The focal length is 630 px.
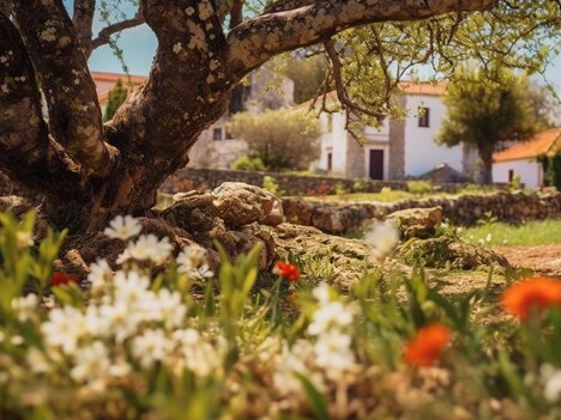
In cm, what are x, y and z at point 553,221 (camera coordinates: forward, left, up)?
(1628, -718, -32)

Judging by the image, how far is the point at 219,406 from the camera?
1.57 m

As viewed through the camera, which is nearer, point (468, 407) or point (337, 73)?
point (468, 407)

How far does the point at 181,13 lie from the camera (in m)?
4.48

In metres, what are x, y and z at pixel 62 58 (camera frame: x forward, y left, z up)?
(4.32, 1.47, 1.03)

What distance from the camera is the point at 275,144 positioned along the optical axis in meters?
35.5

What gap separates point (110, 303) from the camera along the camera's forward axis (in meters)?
2.14

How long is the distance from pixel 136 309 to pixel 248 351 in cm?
51

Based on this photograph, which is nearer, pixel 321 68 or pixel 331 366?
pixel 331 366

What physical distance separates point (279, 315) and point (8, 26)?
109 inches

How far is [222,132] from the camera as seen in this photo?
43310mm

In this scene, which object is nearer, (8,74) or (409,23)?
(8,74)

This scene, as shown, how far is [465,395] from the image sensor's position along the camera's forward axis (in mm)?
1599

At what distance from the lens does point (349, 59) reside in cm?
861

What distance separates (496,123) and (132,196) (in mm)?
31856

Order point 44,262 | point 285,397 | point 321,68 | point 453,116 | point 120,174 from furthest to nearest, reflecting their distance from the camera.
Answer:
point 321,68 > point 453,116 > point 120,174 > point 44,262 > point 285,397

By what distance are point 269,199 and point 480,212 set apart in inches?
426

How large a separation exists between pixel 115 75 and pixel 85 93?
50.2 metres

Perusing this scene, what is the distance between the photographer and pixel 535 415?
4.02 feet

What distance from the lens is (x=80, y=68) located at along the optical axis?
4424mm

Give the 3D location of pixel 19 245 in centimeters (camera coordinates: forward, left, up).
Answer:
(212, 86, -12)

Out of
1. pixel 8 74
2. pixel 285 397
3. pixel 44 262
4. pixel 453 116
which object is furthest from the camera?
pixel 453 116

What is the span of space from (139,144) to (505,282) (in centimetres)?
324
